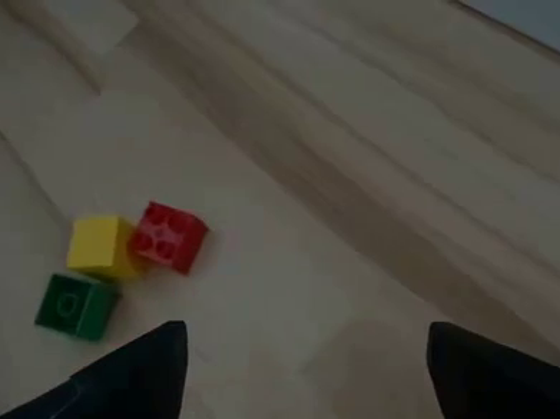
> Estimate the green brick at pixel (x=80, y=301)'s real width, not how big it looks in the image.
Best guess: 3.8 centimeters.
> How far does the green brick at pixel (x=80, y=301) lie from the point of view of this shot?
Roughly 26.0 centimeters.
